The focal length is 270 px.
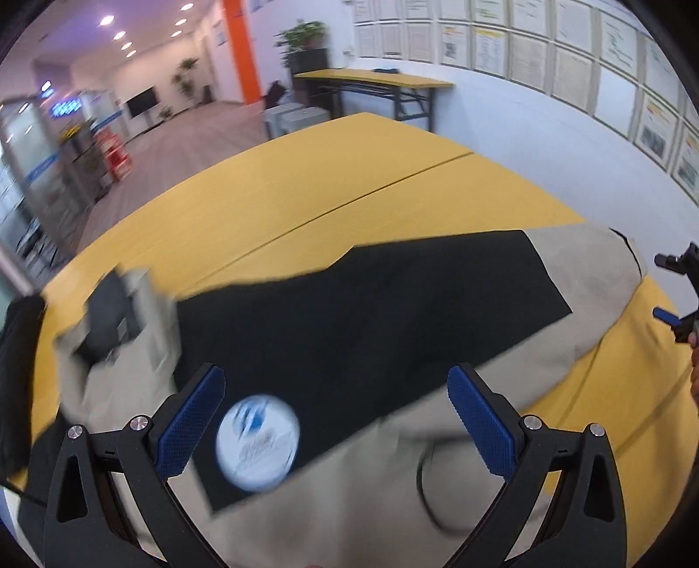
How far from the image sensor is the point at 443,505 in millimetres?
132

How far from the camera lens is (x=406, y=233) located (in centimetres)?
33.7

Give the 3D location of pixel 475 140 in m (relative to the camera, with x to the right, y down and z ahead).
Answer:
(0.872, -0.915, 1.343)

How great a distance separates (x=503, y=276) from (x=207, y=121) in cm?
534.4

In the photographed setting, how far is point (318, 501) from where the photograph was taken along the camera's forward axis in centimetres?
14.2

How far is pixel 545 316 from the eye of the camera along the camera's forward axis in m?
0.22

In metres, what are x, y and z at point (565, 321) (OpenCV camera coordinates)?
(0.248, 0.037, 0.210)

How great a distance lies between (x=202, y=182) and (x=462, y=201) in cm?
52.5

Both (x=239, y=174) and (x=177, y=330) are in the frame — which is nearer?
(x=177, y=330)

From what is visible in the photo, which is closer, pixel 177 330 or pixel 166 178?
pixel 177 330

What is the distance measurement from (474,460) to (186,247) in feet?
1.48

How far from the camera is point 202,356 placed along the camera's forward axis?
0.23 meters

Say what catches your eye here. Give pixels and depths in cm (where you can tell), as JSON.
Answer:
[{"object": "thin dark cord", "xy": [420, 486]}, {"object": "black panel", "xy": [371, 306], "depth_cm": 25.0}, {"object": "yellow bench", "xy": [331, 174], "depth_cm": 45.6}]

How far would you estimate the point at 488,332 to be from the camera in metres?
0.22

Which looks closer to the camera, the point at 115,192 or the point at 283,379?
the point at 283,379

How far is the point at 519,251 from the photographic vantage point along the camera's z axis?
0.28 meters

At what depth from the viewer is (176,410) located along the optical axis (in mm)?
71

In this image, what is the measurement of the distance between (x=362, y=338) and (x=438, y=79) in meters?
1.84
